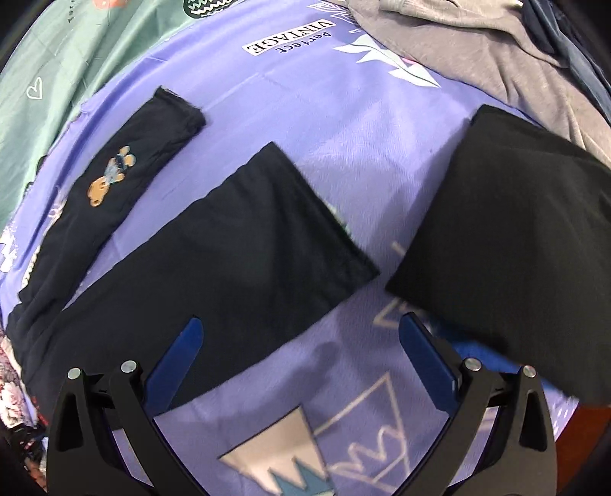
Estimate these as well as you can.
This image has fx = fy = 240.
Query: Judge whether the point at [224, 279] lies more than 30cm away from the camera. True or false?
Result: False
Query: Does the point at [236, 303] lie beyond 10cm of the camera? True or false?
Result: True
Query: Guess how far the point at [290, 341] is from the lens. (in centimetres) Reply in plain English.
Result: In this image, the depth of the point at [290, 341] is roughly 14.4cm.
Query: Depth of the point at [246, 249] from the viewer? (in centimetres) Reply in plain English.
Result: The point at [246, 249] appears at a camera distance of 16.1cm.
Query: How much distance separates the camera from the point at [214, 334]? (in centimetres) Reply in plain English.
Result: Looking through the camera, the point at [214, 334] is about 15.0cm away.
